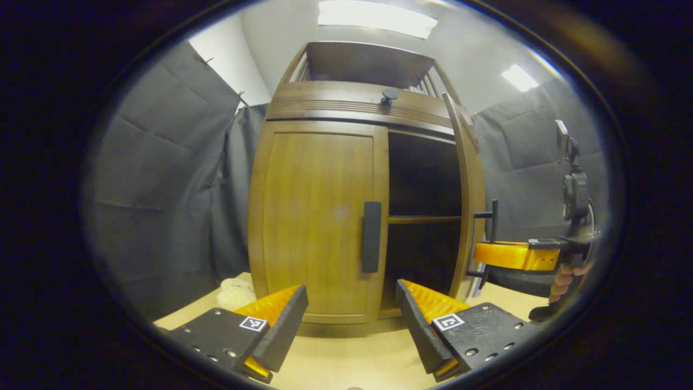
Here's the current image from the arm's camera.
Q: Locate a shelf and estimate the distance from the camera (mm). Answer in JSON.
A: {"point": [425, 219], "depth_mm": 320}
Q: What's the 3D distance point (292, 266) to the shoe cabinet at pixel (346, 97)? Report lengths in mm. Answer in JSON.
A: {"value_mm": 401}
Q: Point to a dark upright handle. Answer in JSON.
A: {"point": [371, 236]}
